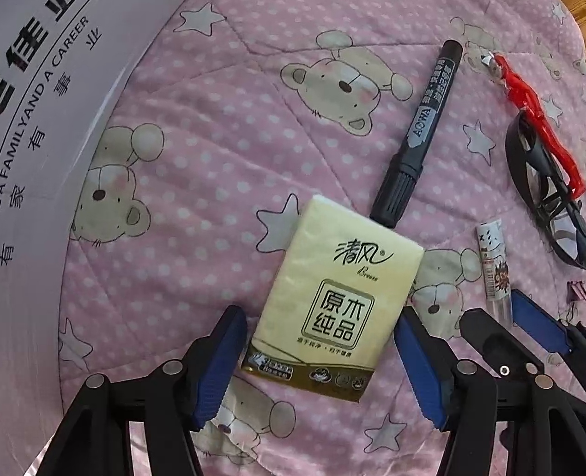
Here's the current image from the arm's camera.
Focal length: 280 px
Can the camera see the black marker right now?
Yes.
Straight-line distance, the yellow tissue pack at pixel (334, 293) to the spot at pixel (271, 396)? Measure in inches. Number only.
2.5
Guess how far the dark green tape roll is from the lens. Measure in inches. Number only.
Not in frame.
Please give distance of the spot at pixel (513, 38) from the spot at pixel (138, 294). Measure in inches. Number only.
13.0
